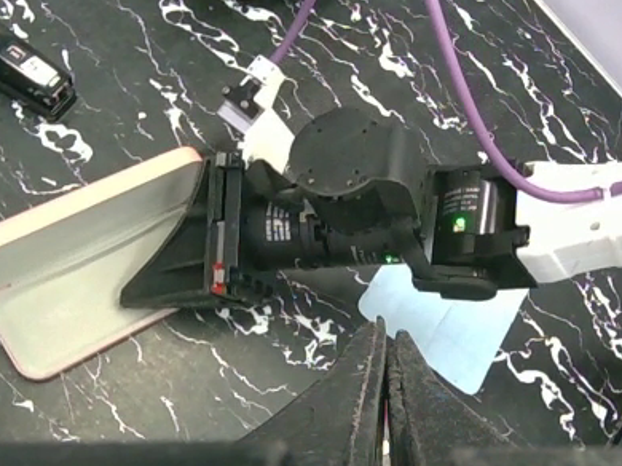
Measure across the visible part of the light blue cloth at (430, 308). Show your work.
Physical size ≈ 13.6 cm
Edge pixels: (374, 280), (501, 344)
Apparent size = √((501 − 374)² + (344 − 280)²) = 142 px
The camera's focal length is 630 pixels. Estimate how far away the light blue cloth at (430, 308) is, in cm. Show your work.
Distance from the camera = focal length × physical size / apparent size = 630 × 13.6 / 142 = 60.3 cm
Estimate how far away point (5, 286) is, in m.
0.419
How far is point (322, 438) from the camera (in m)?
0.081
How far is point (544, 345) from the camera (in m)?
0.606
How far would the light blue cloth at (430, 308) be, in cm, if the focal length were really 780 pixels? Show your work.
Distance from the camera = focal length × physical size / apparent size = 780 × 13.6 / 142 = 74.7 cm
